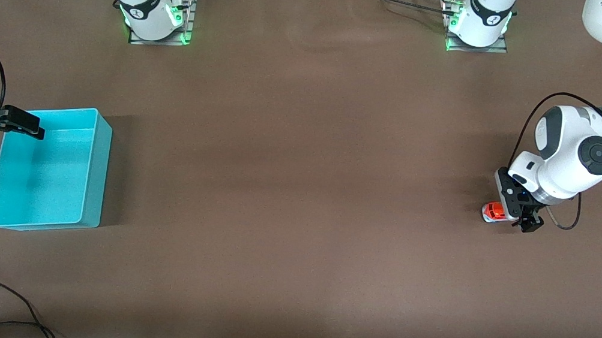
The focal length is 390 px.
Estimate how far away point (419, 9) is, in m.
1.29
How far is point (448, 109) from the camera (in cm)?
117.4
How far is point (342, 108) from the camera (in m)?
1.17
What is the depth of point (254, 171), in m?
1.11
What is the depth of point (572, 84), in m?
1.20
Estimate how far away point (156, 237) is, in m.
1.05
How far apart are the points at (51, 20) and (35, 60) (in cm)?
15.6
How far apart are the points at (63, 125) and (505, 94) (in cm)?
131.8
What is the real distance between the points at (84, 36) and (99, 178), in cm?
51.5
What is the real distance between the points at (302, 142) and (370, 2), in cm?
53.0
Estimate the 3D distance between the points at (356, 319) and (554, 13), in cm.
117.3
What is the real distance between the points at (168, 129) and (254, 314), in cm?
58.5
